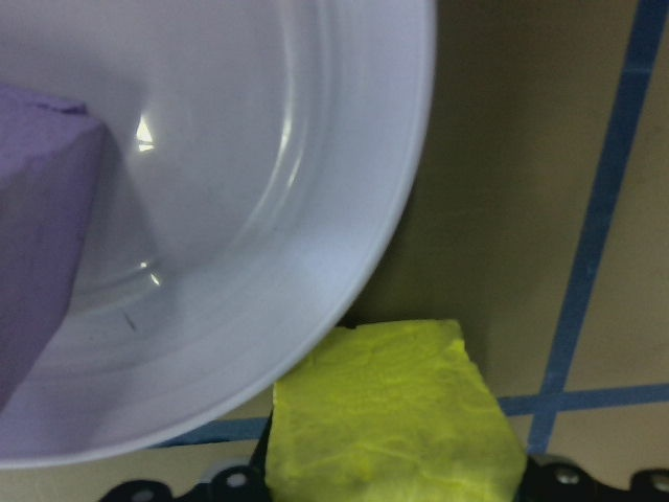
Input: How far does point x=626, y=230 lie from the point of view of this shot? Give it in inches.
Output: 6.4 in
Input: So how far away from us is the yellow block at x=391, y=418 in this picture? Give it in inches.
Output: 4.8 in
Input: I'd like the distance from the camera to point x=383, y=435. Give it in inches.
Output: 4.6 in
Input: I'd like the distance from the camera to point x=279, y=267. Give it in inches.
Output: 5.4 in
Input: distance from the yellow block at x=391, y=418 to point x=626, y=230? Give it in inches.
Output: 4.1 in
